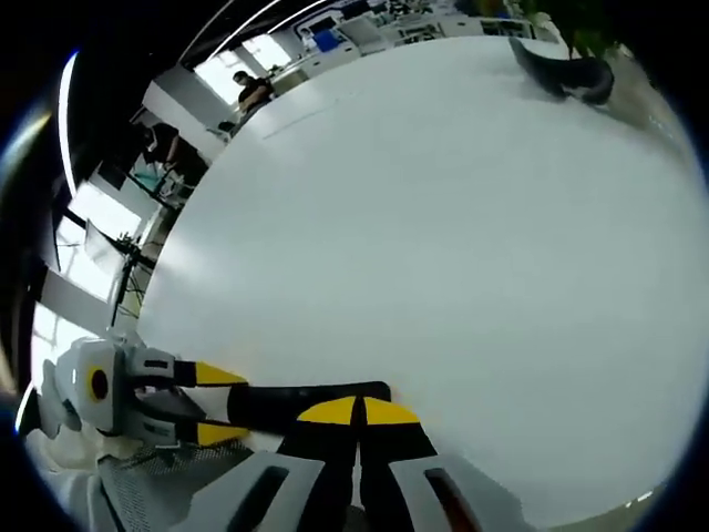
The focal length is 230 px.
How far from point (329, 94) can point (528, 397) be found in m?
0.663

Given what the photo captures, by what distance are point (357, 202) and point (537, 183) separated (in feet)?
0.542

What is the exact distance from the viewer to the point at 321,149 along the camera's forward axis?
297 mm

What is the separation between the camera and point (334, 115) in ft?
1.133

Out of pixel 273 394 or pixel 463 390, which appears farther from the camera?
pixel 273 394

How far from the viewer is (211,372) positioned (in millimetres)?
161

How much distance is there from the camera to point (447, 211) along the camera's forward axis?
0.163 metres

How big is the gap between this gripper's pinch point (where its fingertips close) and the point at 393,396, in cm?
1.6

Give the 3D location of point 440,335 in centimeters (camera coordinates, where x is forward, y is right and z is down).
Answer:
(13.2, 5.1, 2.9)

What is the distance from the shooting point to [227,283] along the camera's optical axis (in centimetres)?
26.7

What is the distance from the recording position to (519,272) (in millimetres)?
121

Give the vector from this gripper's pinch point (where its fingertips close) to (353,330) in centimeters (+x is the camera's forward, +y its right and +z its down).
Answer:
(3.3, -1.3, -2.4)

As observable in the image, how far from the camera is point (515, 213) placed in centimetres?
13.5

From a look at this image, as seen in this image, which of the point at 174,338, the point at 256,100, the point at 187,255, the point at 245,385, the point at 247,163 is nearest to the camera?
the point at 245,385

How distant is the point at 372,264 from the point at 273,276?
0.109 m

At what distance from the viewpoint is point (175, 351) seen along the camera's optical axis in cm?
28.5

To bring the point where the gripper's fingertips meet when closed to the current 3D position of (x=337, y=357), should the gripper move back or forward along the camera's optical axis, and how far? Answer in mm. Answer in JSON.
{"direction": "forward", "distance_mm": 30}

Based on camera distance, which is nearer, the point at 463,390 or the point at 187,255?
the point at 463,390

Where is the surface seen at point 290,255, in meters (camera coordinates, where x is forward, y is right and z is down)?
(0.224, -0.065, -0.030)

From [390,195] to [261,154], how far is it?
0.393m

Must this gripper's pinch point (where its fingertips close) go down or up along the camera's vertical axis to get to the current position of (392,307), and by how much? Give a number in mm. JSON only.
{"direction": "up", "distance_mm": 41}

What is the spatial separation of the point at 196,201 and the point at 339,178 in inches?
24.42

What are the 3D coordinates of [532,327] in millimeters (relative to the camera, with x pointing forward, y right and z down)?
(106, 102, 24)

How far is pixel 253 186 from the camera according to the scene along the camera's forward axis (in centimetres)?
35.9

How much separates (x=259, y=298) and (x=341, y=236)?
0.339 ft

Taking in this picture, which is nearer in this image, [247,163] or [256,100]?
[247,163]

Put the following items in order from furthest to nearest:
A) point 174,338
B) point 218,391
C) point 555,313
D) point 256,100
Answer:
point 256,100, point 174,338, point 218,391, point 555,313
